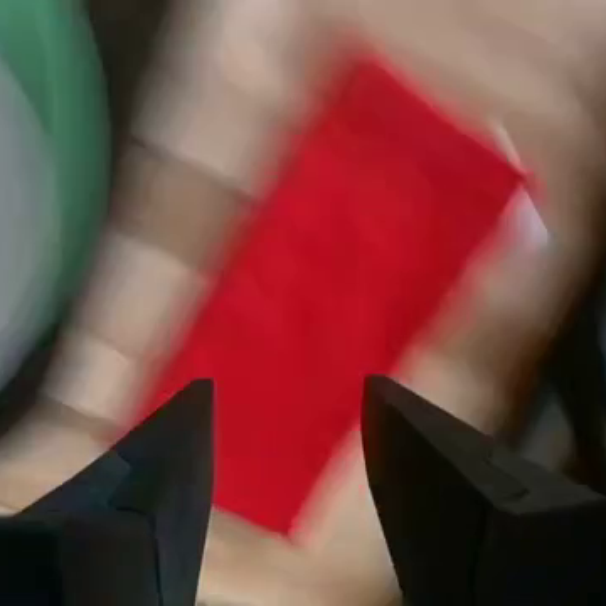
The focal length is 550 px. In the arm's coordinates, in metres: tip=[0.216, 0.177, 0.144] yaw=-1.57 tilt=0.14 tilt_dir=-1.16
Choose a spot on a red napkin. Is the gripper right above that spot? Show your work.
Red napkin: at (382, 204)
Going straight down, the gripper lands at: (214, 244)
Offset right in the image: about 0.081 m
Offset up in the image: about 0.018 m
Image right, in the arm's axes = (cos(yaw), sin(yaw)) = (cos(-1.57), sin(-1.57)) = (0.001, -1.000)
Image up, in the arm's axes = (-sin(yaw), cos(yaw)) = (1.000, 0.001)
Move = offset right * image right + offset up * image up = 0.081 * (0.001, -1.000) + 0.018 * (1.000, 0.001) = (0.018, -0.081) m
Target = tip + move = (0.216, 0.177) + (0.018, -0.081) = (0.234, 0.096) m
Length of the move = sqrt(0.018^2 + (-0.081)^2) = 0.083 m
Lined up (within 0.02 m)? 0.083 >= 0.02, so no
